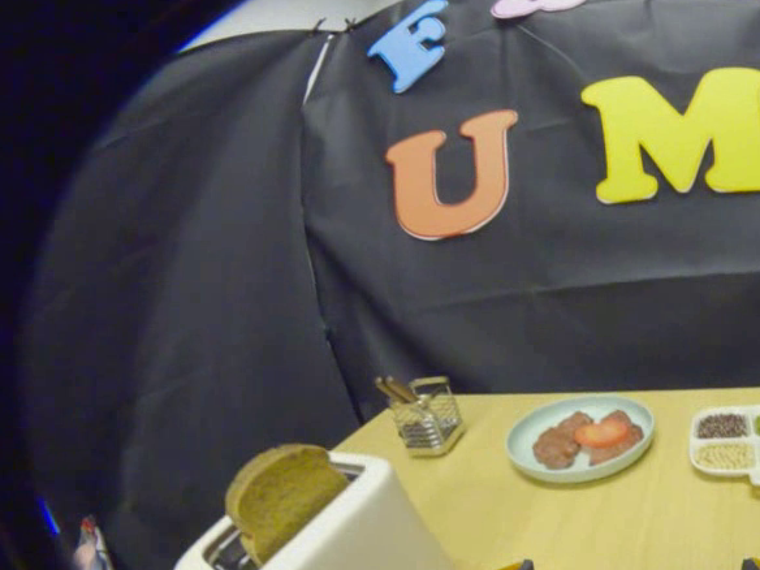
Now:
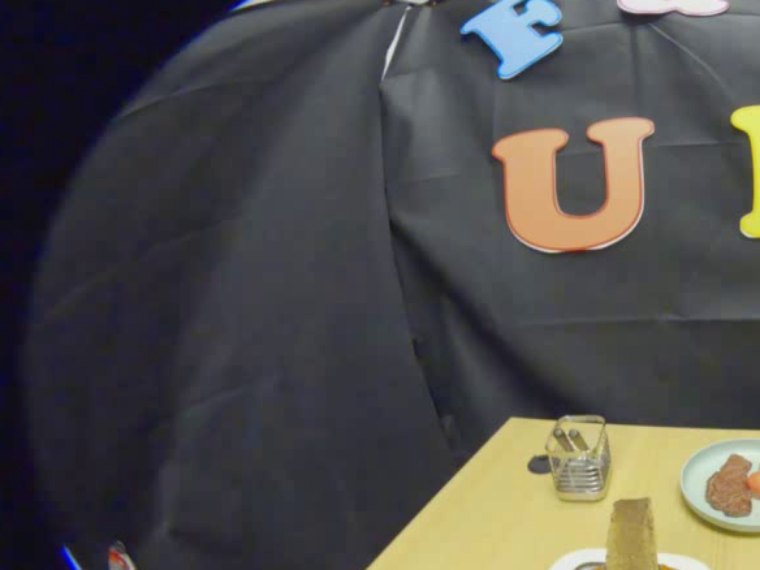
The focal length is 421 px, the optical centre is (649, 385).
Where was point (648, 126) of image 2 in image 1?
[513, 116]
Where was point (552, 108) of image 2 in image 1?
[435, 113]
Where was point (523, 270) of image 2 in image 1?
[411, 258]
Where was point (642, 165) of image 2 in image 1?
[506, 151]
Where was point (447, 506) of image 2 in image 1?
hidden
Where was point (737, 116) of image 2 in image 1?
[587, 92]
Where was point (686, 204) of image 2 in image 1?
[549, 181]
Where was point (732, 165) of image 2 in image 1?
[586, 139]
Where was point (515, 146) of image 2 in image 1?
[403, 149]
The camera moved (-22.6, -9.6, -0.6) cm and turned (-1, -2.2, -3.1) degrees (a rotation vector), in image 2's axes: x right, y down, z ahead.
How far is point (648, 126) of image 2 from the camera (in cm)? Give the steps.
In image 1: (513, 116)
Lens distortion: too large to triangulate
Depth ≈ 66.0 cm
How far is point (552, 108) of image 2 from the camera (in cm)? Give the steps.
In image 1: (435, 113)
Lens distortion: too large to triangulate
Depth ≈ 65.7 cm
